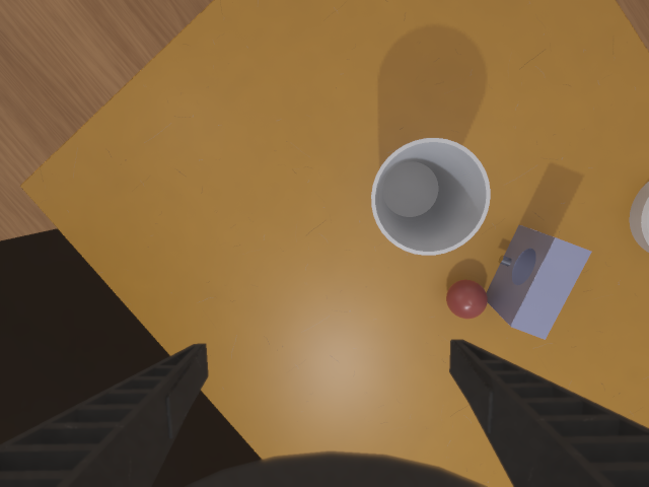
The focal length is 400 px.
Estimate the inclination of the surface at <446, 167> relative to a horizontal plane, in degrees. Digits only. 83
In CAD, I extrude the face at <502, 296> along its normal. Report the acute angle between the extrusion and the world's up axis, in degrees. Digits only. 90
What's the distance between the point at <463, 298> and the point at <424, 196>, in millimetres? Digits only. 109
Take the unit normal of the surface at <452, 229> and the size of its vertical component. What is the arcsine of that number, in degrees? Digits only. 7
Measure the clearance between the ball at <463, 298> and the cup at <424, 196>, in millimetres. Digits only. 71
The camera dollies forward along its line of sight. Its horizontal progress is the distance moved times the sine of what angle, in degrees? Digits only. 12
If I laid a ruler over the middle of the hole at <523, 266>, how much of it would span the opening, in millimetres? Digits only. 37
